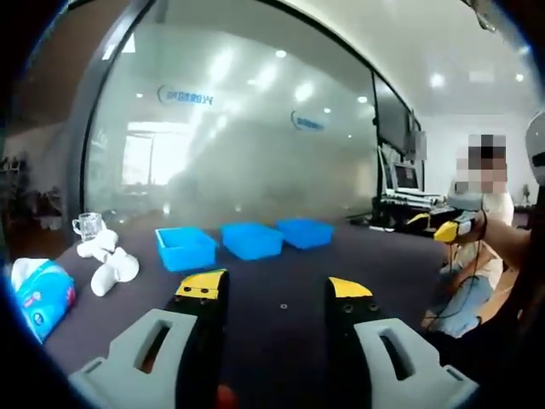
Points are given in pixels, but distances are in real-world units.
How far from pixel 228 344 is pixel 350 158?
1.22m

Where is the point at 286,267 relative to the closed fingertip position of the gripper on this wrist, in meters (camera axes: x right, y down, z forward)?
(0.021, 0.100, 0.246)

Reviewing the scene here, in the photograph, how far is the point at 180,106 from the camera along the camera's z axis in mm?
575

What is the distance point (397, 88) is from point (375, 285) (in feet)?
8.53

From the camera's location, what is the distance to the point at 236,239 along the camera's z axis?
0.42 m

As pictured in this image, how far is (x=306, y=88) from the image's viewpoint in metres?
0.90

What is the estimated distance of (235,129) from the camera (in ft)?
2.33

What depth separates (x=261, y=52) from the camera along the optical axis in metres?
0.73

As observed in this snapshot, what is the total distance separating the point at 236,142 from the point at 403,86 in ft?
8.05

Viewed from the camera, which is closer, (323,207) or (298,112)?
(298,112)

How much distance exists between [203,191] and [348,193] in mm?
908

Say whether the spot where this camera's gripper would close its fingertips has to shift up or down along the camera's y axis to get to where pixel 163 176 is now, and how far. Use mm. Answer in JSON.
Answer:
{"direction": "up", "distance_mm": 131}

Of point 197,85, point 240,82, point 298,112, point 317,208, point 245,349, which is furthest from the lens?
point 317,208

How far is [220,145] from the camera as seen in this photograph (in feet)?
2.24

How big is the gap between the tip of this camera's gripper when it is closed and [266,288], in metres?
0.19

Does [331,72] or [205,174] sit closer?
[205,174]

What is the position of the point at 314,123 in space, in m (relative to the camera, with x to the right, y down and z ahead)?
(0.207, -0.423, 0.943)

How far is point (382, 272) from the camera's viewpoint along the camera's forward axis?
315 millimetres

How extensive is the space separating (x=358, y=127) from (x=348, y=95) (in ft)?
0.85

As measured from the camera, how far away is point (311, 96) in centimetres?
91.9

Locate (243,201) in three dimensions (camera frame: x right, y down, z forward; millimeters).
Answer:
(-144, 13, 761)

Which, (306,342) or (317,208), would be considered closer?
(306,342)

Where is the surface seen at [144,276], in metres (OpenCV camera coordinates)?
(-0.259, 0.151, 0.254)

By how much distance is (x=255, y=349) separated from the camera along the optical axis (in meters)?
0.14

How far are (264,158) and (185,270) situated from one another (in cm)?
60.0

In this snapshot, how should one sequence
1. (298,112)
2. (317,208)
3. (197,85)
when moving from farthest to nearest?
(317,208) → (298,112) → (197,85)

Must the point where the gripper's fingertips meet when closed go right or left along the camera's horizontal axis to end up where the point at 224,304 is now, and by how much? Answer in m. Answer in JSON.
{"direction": "left", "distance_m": 0.026}
